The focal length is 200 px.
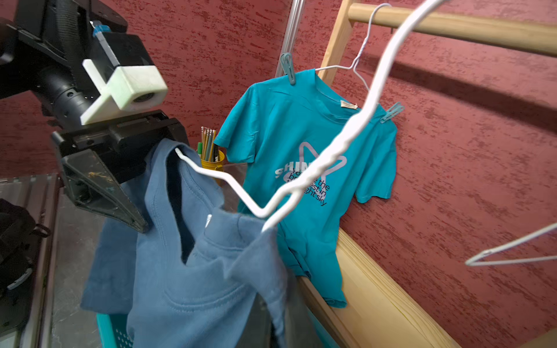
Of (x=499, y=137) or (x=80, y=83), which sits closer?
(x=80, y=83)

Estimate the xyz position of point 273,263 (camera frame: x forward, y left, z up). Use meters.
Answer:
(0.081, 0.001, -0.036)

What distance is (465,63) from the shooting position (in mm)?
411

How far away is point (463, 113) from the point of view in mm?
424

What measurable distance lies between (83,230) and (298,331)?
0.617 metres

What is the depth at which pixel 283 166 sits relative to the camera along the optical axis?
0.529 metres

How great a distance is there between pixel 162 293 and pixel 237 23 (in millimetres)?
732

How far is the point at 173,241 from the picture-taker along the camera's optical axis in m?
0.159

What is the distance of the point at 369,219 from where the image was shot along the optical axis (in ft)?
2.051

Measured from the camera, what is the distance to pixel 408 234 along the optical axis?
54.2 cm

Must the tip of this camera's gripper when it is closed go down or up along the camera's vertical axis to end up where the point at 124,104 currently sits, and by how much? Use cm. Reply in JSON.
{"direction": "up", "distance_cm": 9.8}

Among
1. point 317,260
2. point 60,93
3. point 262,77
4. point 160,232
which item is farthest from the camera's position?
point 262,77

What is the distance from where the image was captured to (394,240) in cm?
57.3

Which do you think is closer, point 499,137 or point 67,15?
point 67,15

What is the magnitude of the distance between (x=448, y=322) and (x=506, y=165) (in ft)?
1.273

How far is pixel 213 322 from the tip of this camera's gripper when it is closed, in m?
0.043

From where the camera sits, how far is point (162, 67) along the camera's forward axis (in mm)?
584

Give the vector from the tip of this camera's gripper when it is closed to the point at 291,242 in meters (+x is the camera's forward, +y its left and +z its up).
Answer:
(0.469, -0.048, -0.143)

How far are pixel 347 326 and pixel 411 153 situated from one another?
1.403ft

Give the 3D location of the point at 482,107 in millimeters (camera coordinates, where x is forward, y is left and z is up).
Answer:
(401, -428, 120)

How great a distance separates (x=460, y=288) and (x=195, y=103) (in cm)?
90.7

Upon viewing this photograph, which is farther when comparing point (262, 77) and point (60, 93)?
point (262, 77)

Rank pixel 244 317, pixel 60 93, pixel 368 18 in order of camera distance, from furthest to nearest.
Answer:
pixel 368 18
pixel 60 93
pixel 244 317

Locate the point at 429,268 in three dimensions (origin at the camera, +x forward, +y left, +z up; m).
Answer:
(0.513, -0.407, -0.242)

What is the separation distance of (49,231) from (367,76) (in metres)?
0.867

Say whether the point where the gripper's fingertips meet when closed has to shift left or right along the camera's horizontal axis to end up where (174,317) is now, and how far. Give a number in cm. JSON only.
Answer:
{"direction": "left", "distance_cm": 6.5}

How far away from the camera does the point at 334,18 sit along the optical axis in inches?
24.70
